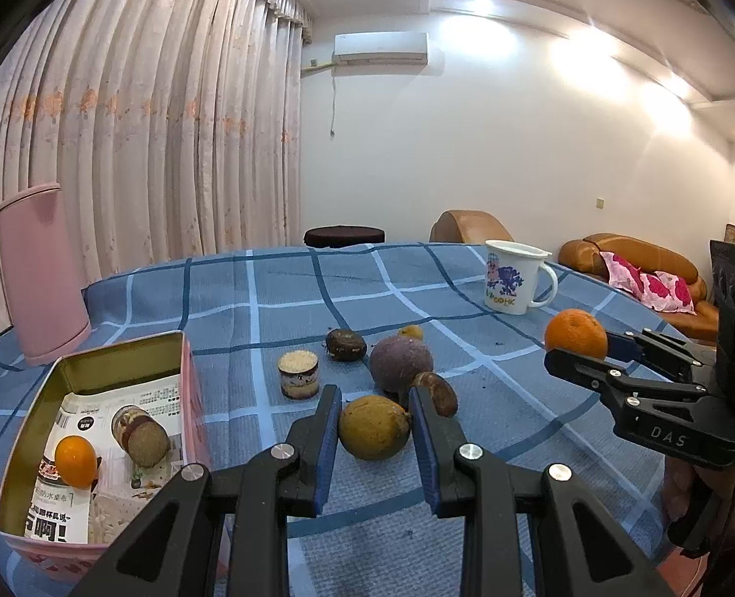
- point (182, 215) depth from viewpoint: 1.21 meters
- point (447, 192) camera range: 2.43 meters
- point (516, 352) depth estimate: 0.30 meters
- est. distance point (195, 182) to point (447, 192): 1.97 meters
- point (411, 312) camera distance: 0.39 meters
